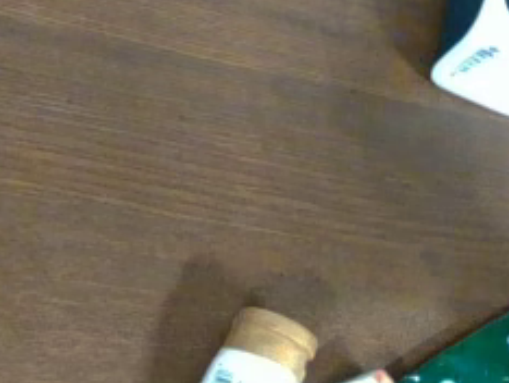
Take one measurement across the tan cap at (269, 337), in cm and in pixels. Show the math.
Real span ≈ 4.6 cm
Edges: (233, 321), (312, 358)
Span in the image = √((312 − 233)² + (358 − 321)²) = 87 px
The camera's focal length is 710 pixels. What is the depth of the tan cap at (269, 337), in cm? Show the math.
Distance = focal length × real span ÷ span in the image = 710 × 4.6 ÷ 87 = 37.5 cm
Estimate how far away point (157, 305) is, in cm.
40.0
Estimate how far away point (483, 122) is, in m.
0.50
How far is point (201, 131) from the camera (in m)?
0.42
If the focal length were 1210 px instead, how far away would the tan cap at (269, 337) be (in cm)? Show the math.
Distance = focal length × real span ÷ span in the image = 1210 × 4.6 ÷ 87 = 64.0 cm
